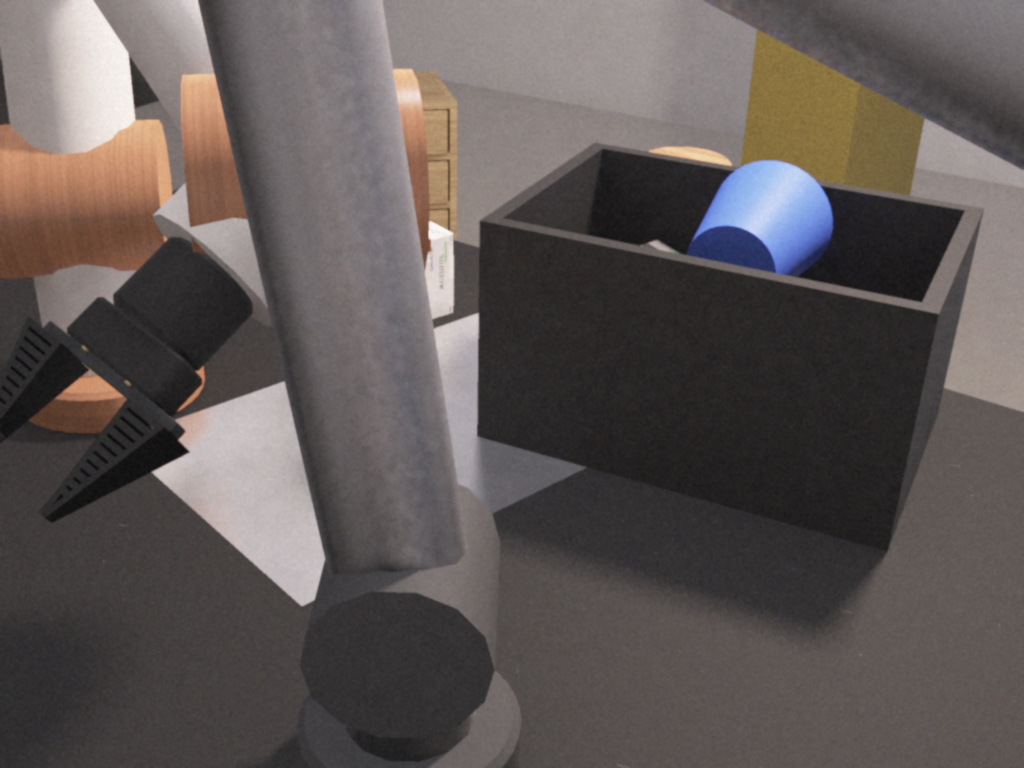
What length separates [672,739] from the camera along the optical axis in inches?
24.70

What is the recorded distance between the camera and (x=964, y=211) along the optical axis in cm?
84.8

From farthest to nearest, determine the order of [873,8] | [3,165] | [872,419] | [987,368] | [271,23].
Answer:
[987,368] → [3,165] → [872,419] → [271,23] → [873,8]

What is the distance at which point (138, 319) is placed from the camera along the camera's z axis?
582mm

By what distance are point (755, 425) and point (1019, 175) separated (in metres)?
3.817

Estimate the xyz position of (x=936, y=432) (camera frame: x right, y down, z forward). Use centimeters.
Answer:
(32.3, 3.7, 91.1)

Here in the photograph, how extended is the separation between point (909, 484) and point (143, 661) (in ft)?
1.663

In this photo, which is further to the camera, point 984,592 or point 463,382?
point 463,382

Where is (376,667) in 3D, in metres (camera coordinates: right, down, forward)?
(-0.058, 0.122, 0.518)

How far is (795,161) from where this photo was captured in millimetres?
2700

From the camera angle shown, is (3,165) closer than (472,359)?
Yes

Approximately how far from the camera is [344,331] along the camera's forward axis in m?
0.455

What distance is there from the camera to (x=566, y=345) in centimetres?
81.9

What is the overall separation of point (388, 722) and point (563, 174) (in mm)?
483

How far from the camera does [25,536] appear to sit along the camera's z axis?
2.521 ft

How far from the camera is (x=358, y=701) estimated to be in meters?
0.527

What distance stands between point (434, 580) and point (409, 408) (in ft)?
0.263
